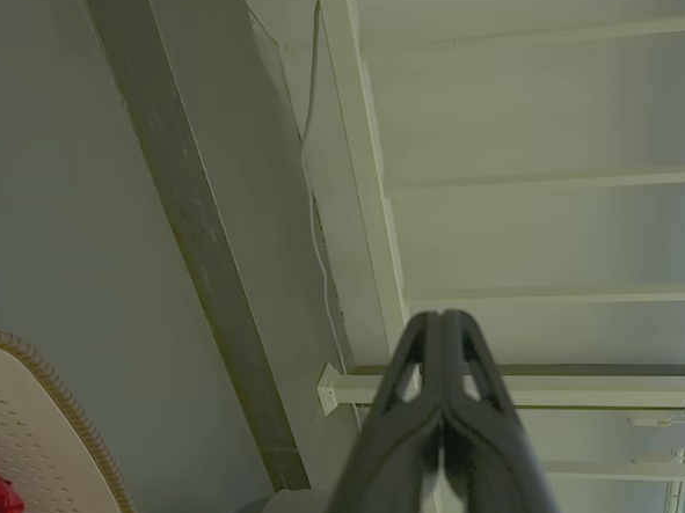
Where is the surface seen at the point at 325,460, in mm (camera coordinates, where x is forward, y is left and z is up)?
(1049, 33, -381)

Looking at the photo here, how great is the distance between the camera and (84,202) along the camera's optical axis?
25.50 inches

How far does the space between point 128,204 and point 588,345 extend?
2.685ft

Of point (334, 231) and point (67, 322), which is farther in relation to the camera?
point (334, 231)

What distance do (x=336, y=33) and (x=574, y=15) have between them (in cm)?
36.4

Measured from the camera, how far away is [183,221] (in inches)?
30.65

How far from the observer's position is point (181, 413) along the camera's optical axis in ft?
2.546

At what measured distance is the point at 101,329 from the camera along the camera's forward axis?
659mm

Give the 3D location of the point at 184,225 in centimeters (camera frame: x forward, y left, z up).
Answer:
(78.0, 20.4, 4.0)

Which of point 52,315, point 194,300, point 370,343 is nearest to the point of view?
point 52,315

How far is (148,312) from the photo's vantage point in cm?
73.4

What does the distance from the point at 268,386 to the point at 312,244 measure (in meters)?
0.284

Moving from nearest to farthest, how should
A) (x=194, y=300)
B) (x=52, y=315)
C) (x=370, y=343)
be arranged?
(x=52, y=315) → (x=194, y=300) → (x=370, y=343)

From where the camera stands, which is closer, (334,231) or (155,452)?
(155,452)

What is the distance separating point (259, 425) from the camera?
935mm

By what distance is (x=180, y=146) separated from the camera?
0.727 metres

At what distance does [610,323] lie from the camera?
100.0 cm

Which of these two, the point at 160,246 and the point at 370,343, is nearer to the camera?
the point at 160,246

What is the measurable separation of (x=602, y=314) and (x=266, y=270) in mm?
613

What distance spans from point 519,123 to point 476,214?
18.0 centimetres

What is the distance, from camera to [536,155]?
38.21 inches

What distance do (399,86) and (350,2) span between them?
26.9 centimetres

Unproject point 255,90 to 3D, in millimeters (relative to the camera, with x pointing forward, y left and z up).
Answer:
(880, 126, 244)
